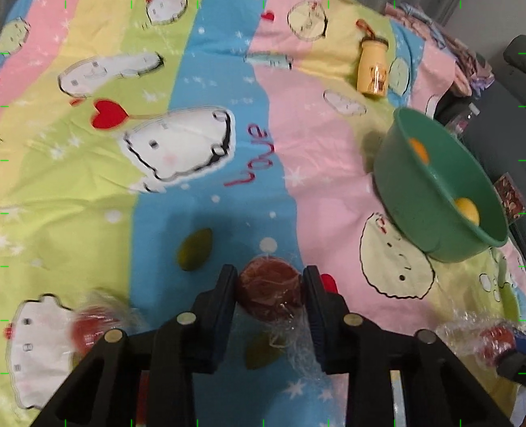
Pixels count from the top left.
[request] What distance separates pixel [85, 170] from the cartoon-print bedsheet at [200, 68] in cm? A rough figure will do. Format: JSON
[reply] {"answer_cm": 26}
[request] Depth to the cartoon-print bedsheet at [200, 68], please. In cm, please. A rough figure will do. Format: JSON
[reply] {"answer_cm": 33}
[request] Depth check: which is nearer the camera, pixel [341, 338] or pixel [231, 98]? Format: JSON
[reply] {"answer": "pixel [341, 338]"}
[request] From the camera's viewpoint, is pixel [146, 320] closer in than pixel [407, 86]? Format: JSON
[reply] {"answer": true}
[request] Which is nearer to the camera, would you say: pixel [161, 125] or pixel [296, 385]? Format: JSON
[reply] {"answer": "pixel [296, 385]"}
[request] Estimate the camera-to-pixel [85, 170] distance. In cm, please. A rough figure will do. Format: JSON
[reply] {"answer_cm": 16}
